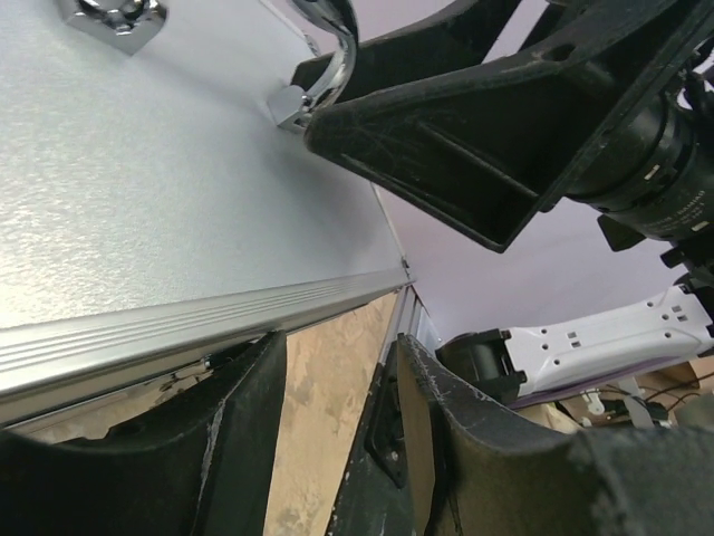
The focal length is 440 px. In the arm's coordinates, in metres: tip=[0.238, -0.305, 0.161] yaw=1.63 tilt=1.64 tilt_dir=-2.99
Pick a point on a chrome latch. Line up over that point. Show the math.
Chrome latch: at (293, 105)
Going straight down, the gripper lands at: (68, 462)
Error right in the image ≈ -0.052 m, ignoring height (the point only appears right of the landing spot because of the viewpoint)
Error up in the image ≈ 0.081 m
Image right, in the arm's axes = (cos(yaw), sin(yaw)) = (cos(1.63), sin(1.63)) = (-0.059, 0.998)
Image up, in the arm's axes = (-sin(yaw), cos(yaw)) = (-0.998, -0.059)
Move = error right * image right + error up * image up = -0.052 * (-0.059, 0.998) + 0.081 * (-0.998, -0.059) = (-0.078, -0.057) m
New position = tip + move = (0.238, -0.305) + (-0.078, -0.057) = (0.160, -0.362) m
Length of the move = sqrt((-0.078)^2 + (-0.057)^2) = 0.097 m
Lined up before moving (within 0.02 m)? 0.097 >= 0.02, so no
